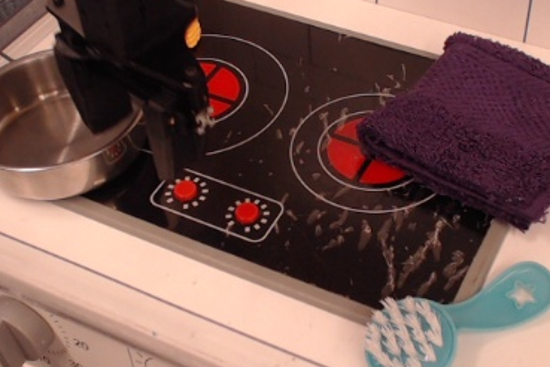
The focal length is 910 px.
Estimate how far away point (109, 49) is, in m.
0.403
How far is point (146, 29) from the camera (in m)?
0.404
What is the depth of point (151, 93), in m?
0.414
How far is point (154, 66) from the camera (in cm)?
39.5
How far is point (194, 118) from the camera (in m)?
0.401
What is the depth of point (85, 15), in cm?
39.9
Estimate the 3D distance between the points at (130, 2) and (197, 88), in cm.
4.6
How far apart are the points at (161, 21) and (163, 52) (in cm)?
1.7
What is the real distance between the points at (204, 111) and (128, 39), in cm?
4.5
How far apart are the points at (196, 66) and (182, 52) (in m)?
0.012
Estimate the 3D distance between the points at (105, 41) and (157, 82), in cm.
3.0
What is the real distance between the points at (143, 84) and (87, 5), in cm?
4.4
